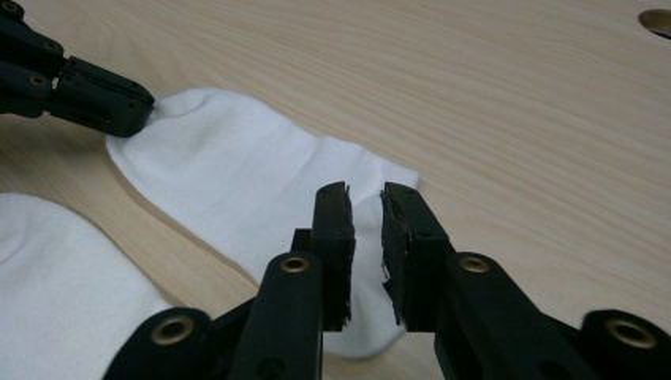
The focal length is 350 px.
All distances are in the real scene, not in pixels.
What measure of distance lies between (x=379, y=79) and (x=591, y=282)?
15.7 centimetres

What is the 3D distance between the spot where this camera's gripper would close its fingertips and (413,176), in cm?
6.4

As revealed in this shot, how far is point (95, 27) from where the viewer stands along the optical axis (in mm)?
261

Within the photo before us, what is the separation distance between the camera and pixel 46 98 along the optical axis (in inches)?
5.88

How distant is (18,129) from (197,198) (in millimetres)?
125

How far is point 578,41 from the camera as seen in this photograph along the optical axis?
24.8 centimetres

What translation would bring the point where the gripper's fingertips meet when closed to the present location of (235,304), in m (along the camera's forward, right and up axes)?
(0.025, -0.049, -0.040)

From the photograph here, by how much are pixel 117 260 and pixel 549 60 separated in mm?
282

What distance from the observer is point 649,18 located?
26.7 cm

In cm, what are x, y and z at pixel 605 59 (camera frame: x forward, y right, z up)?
(23.6, 18.7, 9.0)

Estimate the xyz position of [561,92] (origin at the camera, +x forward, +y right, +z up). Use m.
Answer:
(0.216, 0.143, 0.061)

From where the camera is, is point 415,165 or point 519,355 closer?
point 519,355

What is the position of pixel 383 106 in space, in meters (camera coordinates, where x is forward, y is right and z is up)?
(0.207, 0.029, 0.050)

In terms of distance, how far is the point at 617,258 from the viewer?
0.15m

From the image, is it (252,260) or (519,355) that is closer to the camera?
(519,355)

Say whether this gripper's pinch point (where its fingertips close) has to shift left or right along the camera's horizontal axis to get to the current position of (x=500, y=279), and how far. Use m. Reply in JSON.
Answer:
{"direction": "right", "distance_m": 0.022}

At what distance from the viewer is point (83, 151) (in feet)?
0.61

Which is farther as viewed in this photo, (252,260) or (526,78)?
(526,78)

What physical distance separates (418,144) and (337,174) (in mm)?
51

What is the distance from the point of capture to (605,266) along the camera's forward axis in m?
0.15

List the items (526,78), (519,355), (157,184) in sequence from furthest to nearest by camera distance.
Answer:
1. (526,78)
2. (157,184)
3. (519,355)

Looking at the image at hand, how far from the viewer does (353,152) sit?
176mm

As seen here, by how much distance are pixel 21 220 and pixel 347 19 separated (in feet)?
0.78

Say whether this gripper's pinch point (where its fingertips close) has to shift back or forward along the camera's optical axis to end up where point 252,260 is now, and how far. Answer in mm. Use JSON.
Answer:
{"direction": "forward", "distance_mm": 37}

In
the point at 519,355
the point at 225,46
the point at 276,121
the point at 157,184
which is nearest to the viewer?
the point at 519,355

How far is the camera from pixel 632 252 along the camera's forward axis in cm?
15.1

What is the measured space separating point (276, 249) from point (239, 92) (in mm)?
111
